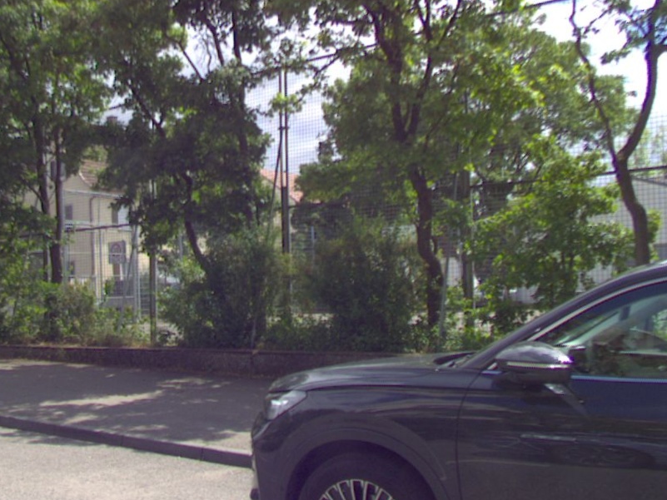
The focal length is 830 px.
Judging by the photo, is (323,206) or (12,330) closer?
(323,206)

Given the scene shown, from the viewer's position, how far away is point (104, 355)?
1322 centimetres

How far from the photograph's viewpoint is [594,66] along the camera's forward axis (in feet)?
32.2

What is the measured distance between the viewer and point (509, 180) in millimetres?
11430

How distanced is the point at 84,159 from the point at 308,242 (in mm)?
3893

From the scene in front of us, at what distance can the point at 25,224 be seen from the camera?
14.5 metres

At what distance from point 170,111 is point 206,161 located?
90 cm

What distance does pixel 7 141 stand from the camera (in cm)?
1603

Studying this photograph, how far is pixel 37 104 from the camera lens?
15.2 metres

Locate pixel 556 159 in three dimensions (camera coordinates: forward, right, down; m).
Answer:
(10.65, 2.60, -1.05)

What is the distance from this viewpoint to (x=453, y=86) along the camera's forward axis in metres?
10.8

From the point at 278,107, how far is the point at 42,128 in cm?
543

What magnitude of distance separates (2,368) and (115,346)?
2.09 metres

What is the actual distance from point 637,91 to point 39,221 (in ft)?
31.9

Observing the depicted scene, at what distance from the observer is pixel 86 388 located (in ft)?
36.7

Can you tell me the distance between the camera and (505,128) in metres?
10.1

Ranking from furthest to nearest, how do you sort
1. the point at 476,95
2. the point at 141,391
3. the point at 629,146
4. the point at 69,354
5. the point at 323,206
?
the point at 69,354
the point at 323,206
the point at 476,95
the point at 141,391
the point at 629,146

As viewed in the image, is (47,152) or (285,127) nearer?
(285,127)

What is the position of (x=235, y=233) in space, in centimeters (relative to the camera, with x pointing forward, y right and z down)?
(1292, -154, -25)

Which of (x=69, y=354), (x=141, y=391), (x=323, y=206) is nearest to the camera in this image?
(x=141, y=391)

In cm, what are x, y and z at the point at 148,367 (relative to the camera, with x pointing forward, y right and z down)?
(1277, -290, 180)

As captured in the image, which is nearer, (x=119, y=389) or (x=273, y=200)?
(x=119, y=389)

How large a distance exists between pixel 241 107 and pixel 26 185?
16.1 feet
